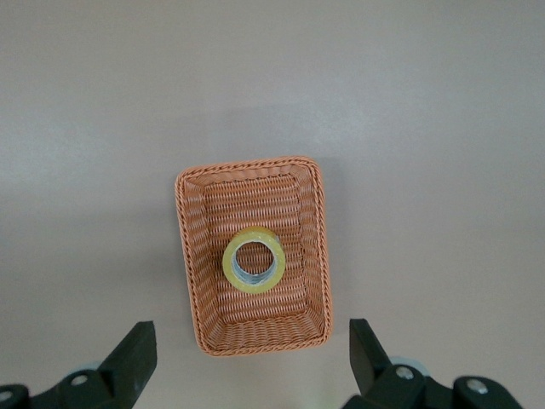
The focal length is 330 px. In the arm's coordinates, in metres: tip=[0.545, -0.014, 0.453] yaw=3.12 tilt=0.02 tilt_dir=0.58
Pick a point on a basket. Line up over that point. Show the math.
Basket: pixel (275, 193)
Spot straight below the gripper: (271, 206)
Gap right in the picture: about 0.008 m
Gap up in the picture: about 0.023 m
Picture right, in the arm's axes = (cos(yaw), sin(yaw)) = (cos(3.12), sin(3.12)) = (-1.000, 0.022)
Picture up, in the arm's axes = (-sin(yaw), cos(yaw)) = (-0.022, -1.000)
Move = gap right * picture right + gap up * picture up = 0.008 * (-1.000, 0.022) + 0.023 * (-0.022, -1.000) = (-0.009, -0.023) m
New position = tip + move = (0.545, -0.014) + (-0.009, -0.023) = (0.536, -0.037) m
Distance to move = sqrt((-0.009)^2 + (-0.023)^2) = 0.025 m
Already lined up (within 0.02 m)? 0.025 >= 0.02, so no
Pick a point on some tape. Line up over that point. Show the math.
Tape: pixel (260, 283)
Spot straight below the gripper: (271, 206)
Gap right in the picture: about -0.021 m
Gap up in the picture: about -0.128 m
Picture right, in the arm's axes = (cos(yaw), sin(yaw)) = (cos(3.12), sin(3.12)) = (-1.000, 0.022)
Picture up, in the arm's axes = (-sin(yaw), cos(yaw)) = (-0.022, -1.000)
Move = gap right * picture right + gap up * picture up = -0.021 * (-1.000, 0.022) + (-0.128) * (-0.022, -1.000) = (0.024, 0.128) m
New position = tip + move = (0.545, -0.014) + (0.024, 0.128) = (0.569, 0.114) m
Distance to move = sqrt(0.024^2 + 0.128^2) = 0.130 m
Already lined up (within 0.02 m)? 0.130 >= 0.02, so no
